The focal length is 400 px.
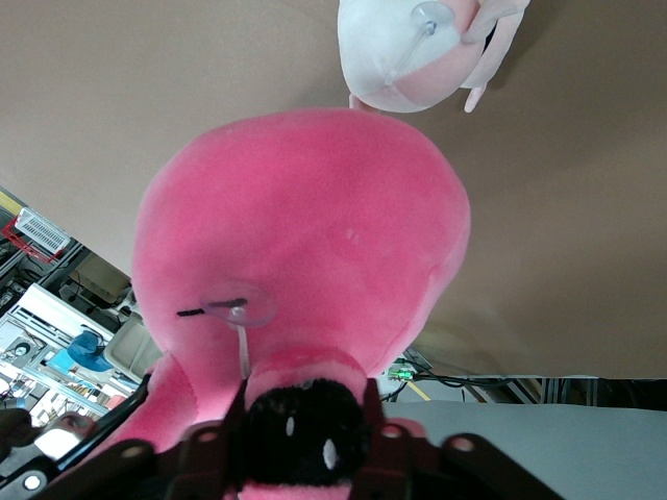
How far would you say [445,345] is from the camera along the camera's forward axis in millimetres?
830

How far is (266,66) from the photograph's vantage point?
49.5 centimetres

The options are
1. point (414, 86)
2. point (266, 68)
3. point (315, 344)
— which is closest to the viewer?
point (315, 344)

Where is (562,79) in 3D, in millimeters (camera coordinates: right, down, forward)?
(217, -165, 383)

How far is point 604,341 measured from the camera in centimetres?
63.3

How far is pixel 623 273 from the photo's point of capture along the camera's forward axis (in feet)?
1.722

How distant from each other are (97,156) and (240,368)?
2.617 feet

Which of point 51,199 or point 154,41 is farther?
point 51,199

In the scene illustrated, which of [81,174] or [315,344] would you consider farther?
[81,174]

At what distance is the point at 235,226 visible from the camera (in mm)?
161

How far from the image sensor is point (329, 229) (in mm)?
163

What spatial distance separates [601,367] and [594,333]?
102mm

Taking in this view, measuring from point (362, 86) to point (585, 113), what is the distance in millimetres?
255

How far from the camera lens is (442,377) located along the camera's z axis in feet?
2.832

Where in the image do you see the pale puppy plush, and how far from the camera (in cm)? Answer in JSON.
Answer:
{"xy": [417, 53], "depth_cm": 25.6}

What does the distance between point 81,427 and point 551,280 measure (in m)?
0.583

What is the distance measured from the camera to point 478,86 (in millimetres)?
384

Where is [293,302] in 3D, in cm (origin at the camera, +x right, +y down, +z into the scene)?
(-1.7, 2.1, 16.2)

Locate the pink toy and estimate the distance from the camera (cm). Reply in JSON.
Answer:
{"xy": [303, 240], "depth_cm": 16.2}
